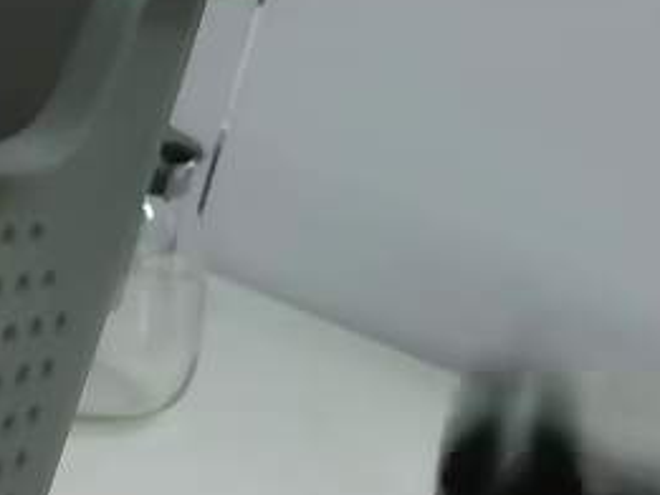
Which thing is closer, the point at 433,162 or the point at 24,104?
the point at 24,104

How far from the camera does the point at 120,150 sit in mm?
297

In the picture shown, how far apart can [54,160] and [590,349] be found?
647mm

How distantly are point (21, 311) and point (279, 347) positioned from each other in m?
0.523

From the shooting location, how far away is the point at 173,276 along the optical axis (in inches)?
25.03

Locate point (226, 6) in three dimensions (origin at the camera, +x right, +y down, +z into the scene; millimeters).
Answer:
(-62, -143, 925)

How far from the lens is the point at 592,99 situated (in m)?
0.865

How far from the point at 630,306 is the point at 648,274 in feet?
0.068

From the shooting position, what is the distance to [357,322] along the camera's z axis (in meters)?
0.912

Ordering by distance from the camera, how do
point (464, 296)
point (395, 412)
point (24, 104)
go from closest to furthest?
point (24, 104) → point (395, 412) → point (464, 296)

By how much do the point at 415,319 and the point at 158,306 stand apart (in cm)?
29.5

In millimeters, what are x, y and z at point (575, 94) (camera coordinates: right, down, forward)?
(136, -85, 868)

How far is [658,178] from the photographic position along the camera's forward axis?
857 millimetres

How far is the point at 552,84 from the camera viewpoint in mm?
872

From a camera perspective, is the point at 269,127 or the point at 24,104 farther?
the point at 269,127

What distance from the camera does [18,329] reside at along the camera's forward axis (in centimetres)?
28.7

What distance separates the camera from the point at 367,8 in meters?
0.902

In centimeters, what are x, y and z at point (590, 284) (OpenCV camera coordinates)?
(14.6, 2.1, 87.0)

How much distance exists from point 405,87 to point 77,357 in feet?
1.964

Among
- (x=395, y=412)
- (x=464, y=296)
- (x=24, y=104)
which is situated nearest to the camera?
(x=24, y=104)

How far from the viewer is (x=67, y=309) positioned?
0.305 m

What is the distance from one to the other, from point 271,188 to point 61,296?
62.7 cm
